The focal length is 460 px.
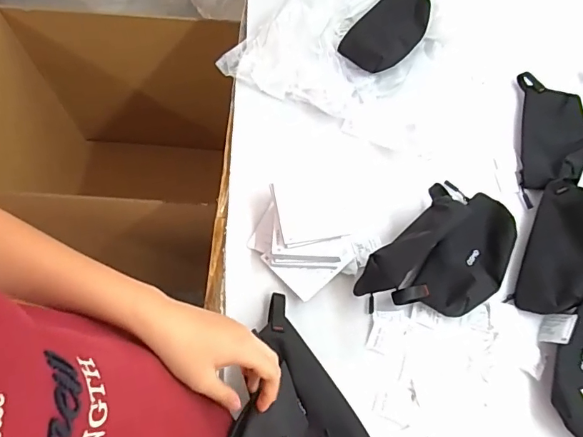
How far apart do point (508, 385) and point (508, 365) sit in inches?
0.94

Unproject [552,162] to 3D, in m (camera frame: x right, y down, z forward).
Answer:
(0.410, -0.088, 0.718)

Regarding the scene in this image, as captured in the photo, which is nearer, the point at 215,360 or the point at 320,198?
the point at 215,360

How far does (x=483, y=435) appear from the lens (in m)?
0.553

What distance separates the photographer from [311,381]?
1.819 feet

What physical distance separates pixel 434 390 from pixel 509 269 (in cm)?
20.3

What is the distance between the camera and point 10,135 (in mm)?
1093

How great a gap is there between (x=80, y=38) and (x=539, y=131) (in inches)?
41.02

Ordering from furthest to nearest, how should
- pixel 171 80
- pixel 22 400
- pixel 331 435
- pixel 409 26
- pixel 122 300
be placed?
1. pixel 171 80
2. pixel 409 26
3. pixel 331 435
4. pixel 122 300
5. pixel 22 400

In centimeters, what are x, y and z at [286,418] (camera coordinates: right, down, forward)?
(-0.5, 20.8, 48.0)

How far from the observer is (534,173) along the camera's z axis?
2.325ft

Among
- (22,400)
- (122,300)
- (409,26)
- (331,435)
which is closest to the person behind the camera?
(22,400)

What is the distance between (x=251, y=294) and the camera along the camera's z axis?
2.011 ft

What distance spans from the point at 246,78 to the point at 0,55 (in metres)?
0.693

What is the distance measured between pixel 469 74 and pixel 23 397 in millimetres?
787

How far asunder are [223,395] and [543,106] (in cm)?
69.0

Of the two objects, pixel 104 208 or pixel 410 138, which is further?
pixel 104 208

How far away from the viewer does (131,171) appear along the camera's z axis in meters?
1.565

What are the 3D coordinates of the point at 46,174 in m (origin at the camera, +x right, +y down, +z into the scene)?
(-0.620, -0.112, 1.144)

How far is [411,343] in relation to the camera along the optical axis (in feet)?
1.938

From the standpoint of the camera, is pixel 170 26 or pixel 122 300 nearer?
pixel 122 300

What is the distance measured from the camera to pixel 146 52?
3.769 feet

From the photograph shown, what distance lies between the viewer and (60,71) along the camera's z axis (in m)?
1.223
